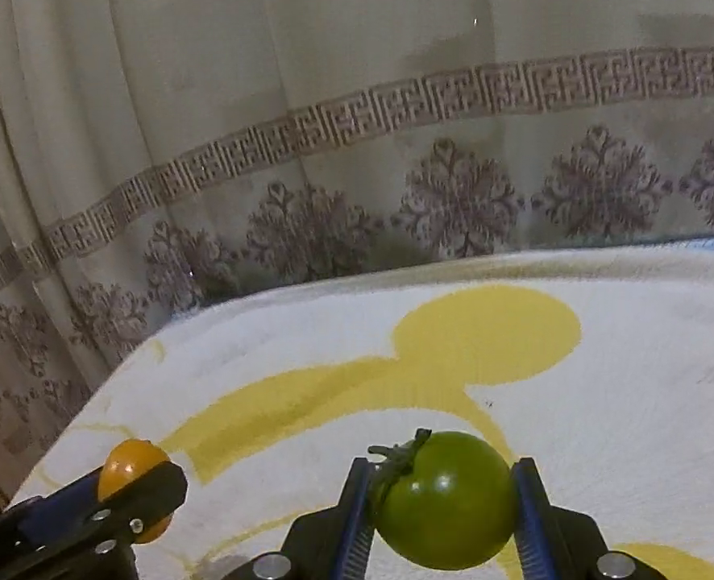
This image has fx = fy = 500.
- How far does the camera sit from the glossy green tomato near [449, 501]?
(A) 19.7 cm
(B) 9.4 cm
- B
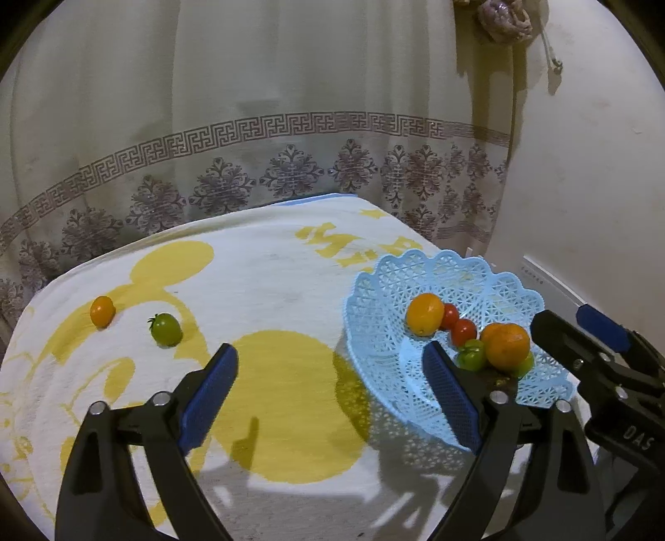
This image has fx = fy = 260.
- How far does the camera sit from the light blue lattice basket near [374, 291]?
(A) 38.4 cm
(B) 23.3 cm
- B
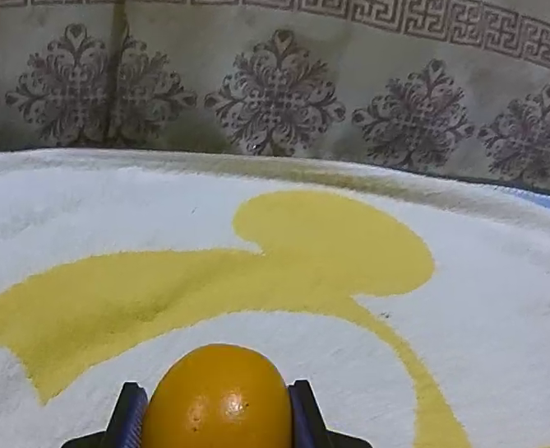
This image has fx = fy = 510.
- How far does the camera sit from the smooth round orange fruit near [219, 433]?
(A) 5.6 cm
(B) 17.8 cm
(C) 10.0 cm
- C
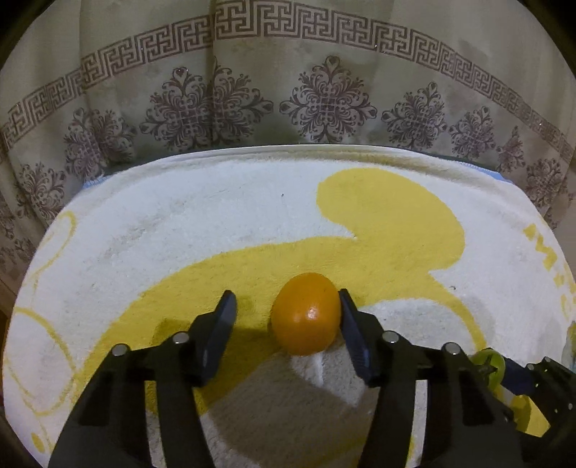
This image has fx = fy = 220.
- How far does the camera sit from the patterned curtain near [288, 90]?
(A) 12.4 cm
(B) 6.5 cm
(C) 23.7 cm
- C
